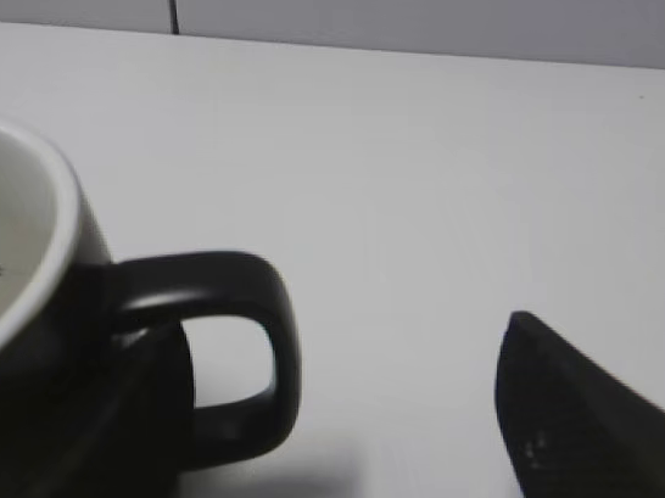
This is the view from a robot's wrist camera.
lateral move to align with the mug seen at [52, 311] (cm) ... left: 4
